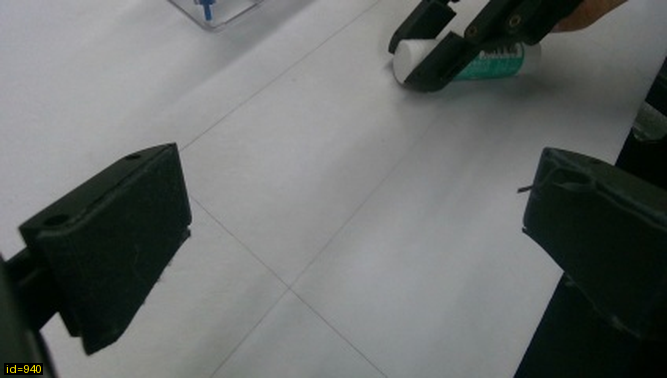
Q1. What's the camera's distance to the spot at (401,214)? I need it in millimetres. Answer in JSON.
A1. {"result_mm": 187}

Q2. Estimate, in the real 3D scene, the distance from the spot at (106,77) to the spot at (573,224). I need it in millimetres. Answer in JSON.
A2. {"result_mm": 232}

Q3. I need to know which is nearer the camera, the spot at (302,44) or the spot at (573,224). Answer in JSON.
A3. {"result": "spot at (573,224)"}

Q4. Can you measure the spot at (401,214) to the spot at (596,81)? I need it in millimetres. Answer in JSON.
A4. {"result_mm": 201}

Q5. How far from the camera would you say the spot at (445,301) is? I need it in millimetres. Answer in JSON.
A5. {"result_mm": 172}

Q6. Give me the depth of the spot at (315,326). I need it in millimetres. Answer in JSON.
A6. {"result_mm": 158}

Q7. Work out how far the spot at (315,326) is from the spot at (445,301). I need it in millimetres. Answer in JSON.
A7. {"result_mm": 67}

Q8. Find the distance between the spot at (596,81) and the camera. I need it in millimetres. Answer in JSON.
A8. {"result_mm": 257}

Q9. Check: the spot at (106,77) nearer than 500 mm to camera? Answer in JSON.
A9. {"result": true}

